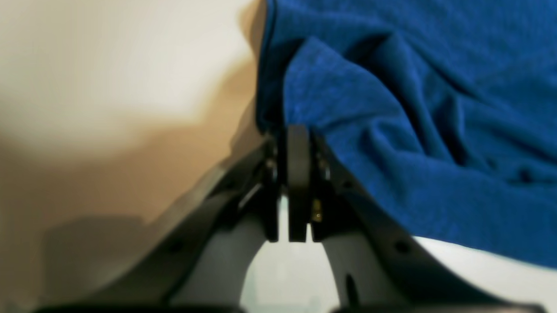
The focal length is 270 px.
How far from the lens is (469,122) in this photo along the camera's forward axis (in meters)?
0.18

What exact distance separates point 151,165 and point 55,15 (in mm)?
94

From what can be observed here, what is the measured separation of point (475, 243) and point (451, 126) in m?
0.08

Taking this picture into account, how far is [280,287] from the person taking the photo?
0.16m

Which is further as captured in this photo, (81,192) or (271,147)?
(81,192)

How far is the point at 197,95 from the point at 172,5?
5.3 centimetres

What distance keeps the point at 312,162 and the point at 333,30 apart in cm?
10.1

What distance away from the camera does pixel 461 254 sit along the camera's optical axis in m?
0.17

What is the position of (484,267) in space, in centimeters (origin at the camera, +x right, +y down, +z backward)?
(13.7, 7.4, -17.3)

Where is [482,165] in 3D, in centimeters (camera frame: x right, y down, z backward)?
(13.4, 0.6, -17.1)

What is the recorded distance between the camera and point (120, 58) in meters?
0.15

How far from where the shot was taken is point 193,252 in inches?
2.45

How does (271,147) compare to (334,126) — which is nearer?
(271,147)

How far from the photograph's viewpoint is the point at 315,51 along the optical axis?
154 mm

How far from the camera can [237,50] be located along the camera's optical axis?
0.525 feet

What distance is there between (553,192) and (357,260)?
0.649 feet

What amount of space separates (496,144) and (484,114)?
24 mm

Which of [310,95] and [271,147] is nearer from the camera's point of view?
[271,147]

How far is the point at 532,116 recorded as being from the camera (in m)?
0.19

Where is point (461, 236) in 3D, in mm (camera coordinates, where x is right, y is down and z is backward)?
(118, 51, -170)

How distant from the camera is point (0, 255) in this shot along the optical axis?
0.15 meters
